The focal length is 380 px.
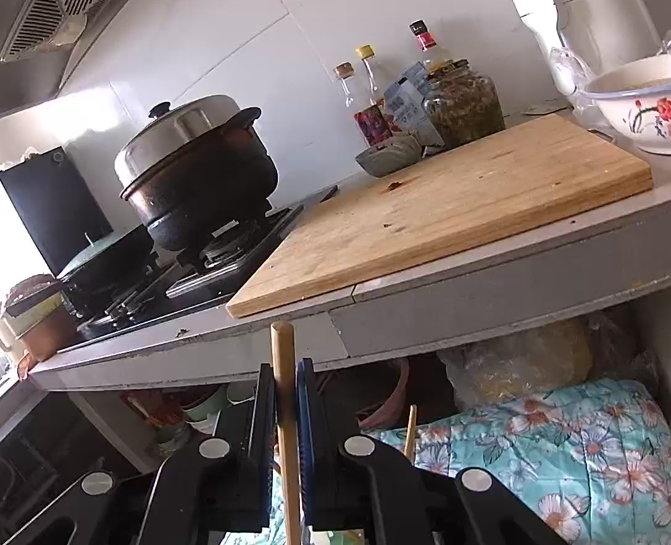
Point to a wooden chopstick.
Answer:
(286, 466)

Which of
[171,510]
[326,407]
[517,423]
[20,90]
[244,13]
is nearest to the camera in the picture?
[171,510]

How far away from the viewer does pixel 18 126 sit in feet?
3.77

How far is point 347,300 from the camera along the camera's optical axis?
35.0cm

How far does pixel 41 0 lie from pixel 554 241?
112.3cm

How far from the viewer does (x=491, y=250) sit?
0.29 metres

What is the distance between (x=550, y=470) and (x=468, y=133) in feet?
1.61

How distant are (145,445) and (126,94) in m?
1.14

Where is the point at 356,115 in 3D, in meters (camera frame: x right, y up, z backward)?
(0.053, 0.340, -0.775)

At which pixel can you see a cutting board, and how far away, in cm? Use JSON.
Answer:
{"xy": [441, 207], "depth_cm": 37.2}

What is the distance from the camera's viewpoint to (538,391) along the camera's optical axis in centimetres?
47.1

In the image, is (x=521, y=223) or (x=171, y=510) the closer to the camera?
(x=171, y=510)

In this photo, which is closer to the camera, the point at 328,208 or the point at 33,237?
the point at 328,208

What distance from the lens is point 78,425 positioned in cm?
122.6

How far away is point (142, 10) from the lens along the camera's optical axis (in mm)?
794

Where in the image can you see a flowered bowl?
[668, 102]

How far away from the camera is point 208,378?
48.8 centimetres

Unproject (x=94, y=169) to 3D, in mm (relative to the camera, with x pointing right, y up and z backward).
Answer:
(-870, 391, -1156)

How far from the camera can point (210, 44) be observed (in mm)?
816

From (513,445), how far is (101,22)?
1.43 metres
